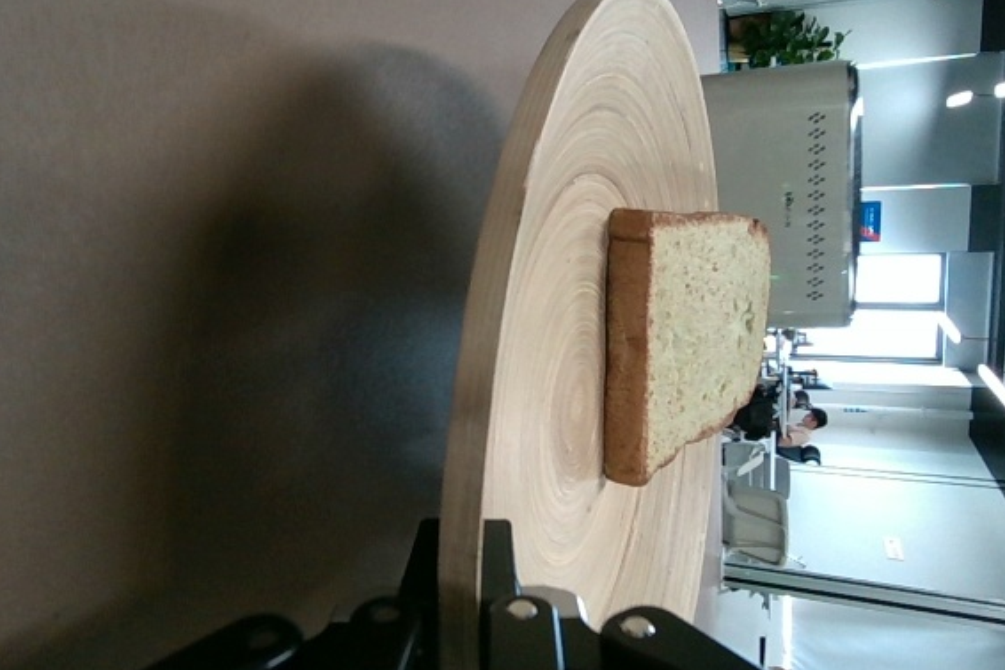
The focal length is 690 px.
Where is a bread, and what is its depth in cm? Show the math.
Pixel: (689, 274)
Edges: (680, 449), (691, 214)
Size in pixels = √((691 − 680)² + (449 − 214)²) = 235 px
Physical size ≈ 9.4 cm
Depth = focal length × physical size / size in pixels = 690 × 9.4 / 235 = 27.6 cm
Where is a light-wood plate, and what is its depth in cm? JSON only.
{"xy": [609, 132], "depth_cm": 24.3}
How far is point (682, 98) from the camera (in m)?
0.29
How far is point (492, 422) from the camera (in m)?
0.13
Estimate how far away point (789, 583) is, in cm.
131.8
